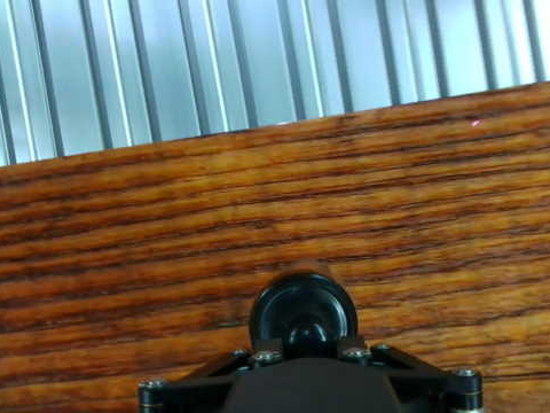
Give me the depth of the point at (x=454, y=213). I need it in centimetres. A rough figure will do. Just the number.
42
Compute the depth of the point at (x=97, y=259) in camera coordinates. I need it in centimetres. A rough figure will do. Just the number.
44
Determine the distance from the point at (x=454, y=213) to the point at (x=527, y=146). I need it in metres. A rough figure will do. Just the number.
0.08
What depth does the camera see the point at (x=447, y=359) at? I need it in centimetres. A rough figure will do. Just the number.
42
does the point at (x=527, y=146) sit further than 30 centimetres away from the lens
Yes.
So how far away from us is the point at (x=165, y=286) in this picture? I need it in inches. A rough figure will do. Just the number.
17
